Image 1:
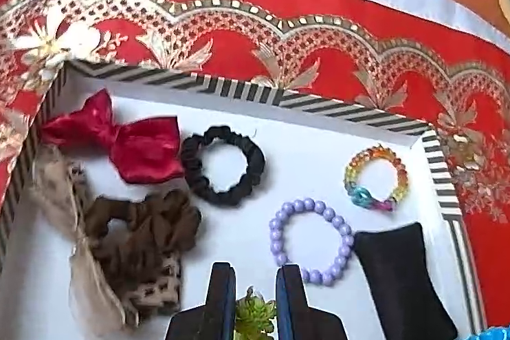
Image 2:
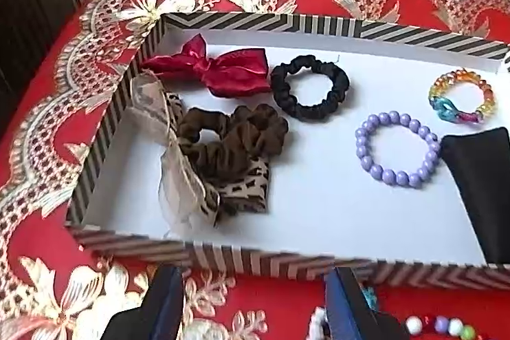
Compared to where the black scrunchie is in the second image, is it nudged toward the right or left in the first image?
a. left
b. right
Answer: a
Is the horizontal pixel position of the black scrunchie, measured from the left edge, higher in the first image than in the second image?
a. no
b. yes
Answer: a
